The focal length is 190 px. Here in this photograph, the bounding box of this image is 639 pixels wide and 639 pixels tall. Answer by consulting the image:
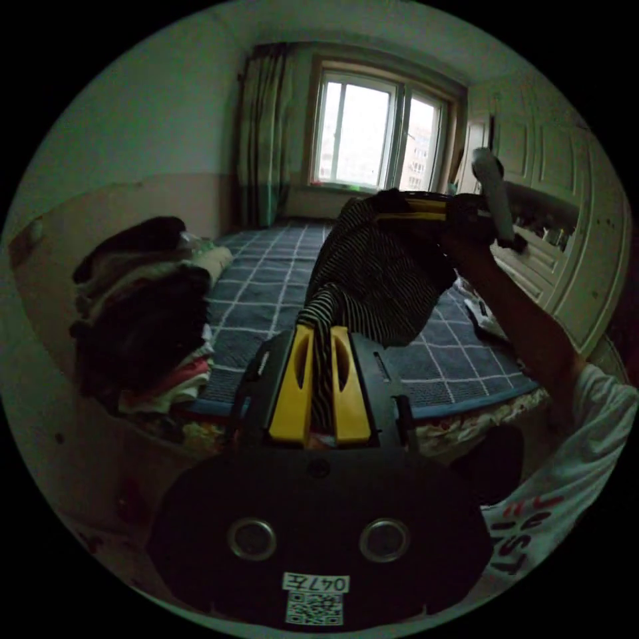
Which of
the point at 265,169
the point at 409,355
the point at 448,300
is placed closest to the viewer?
the point at 409,355

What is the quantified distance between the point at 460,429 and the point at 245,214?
2.670 meters

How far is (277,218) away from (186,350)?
227.2 cm

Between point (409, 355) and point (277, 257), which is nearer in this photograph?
point (409, 355)

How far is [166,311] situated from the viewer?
0.416m

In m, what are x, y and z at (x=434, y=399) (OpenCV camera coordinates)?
(0.421, 0.275, 0.592)

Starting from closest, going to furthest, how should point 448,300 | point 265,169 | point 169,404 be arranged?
point 169,404, point 448,300, point 265,169

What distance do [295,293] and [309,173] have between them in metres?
2.120

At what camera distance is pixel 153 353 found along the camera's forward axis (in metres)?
0.413

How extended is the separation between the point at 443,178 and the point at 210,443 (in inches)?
151.51

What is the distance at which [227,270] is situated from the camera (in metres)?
1.156

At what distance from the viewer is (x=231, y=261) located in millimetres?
1268

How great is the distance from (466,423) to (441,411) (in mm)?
139

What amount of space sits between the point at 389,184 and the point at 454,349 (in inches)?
107.98

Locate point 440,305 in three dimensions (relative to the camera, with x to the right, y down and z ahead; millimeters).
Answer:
(801, -130, 1108)

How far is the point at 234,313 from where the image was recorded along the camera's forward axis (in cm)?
83.8

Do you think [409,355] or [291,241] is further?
[291,241]

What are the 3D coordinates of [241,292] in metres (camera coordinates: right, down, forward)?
(-0.439, -0.176, 0.972)

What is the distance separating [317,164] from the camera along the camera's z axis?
2.173m

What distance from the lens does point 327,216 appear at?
2477mm

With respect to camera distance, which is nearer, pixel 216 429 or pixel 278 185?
pixel 216 429

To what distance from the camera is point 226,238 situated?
168.5 centimetres

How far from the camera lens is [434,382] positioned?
653mm
